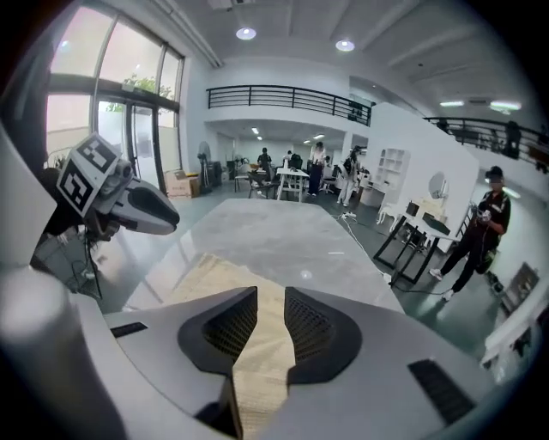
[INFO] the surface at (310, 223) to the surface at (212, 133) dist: 5.6 m
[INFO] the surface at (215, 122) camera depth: 3.9 m
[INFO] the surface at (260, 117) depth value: 3.6 m
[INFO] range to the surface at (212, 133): 4.2 m
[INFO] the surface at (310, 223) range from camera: 0.6 m
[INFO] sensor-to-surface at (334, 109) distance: 3.4 m
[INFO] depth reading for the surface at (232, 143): 4.9 m
